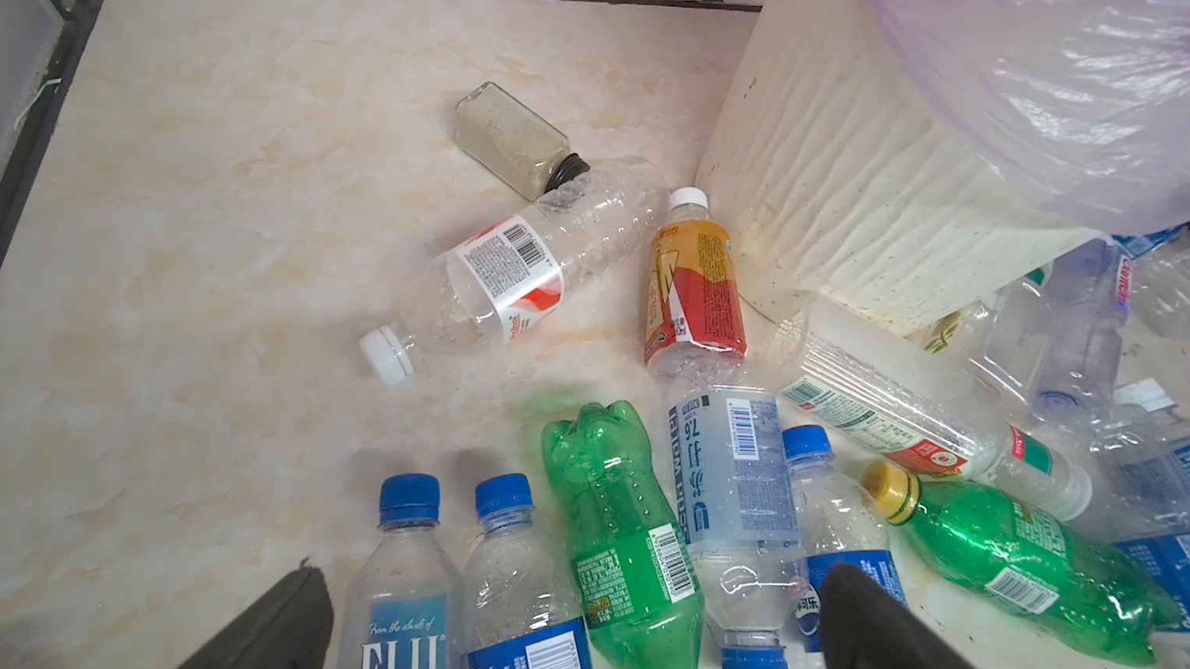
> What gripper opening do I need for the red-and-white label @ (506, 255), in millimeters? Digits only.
47
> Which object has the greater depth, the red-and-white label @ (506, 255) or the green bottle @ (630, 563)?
red-and-white label
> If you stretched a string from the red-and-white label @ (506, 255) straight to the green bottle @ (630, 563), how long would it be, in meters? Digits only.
0.169
